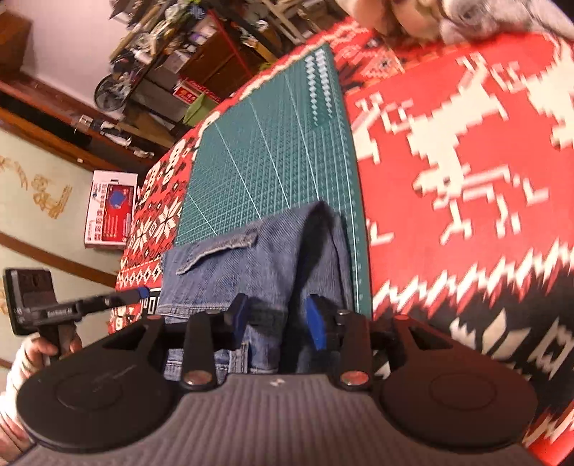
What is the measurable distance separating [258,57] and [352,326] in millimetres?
1873

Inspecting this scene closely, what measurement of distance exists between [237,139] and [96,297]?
0.947ft

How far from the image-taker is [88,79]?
1821 mm

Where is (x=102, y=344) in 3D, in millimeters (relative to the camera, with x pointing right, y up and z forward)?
(-52, -33, 63)

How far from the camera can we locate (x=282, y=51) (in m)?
1.394

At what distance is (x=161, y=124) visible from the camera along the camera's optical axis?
8.165 ft

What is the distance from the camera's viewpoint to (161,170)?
2.034 feet

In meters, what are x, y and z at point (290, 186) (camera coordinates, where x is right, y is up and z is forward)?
(0.014, 0.048, 0.256)

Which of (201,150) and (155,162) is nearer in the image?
(201,150)

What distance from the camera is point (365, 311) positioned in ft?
0.523

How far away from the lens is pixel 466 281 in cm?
12.2

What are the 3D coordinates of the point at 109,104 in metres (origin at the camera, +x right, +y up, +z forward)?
(-1.558, 1.236, 1.934)

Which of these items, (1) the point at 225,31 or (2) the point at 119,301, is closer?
(2) the point at 119,301

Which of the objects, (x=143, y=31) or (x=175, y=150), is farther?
(x=143, y=31)

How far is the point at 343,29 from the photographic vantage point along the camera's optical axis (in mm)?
304

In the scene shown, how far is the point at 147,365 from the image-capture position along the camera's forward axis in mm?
57

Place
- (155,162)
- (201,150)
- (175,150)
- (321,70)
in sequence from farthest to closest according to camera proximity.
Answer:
(155,162)
(175,150)
(201,150)
(321,70)

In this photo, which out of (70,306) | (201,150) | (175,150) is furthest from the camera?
(175,150)

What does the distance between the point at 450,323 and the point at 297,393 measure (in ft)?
0.387

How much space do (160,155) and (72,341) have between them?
93.55 inches

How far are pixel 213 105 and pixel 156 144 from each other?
94.0 centimetres

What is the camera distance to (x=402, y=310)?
14.5cm

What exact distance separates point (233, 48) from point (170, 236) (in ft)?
4.947
